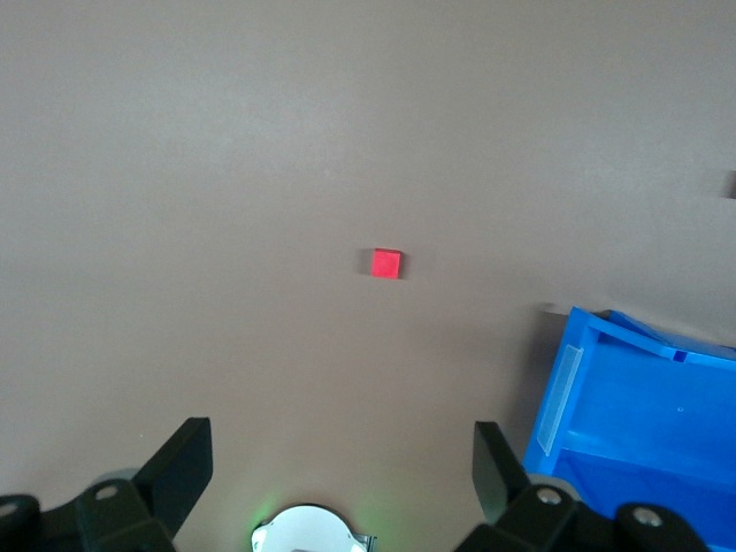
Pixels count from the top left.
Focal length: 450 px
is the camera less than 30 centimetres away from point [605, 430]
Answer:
no
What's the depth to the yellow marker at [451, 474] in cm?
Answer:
yellow marker not found
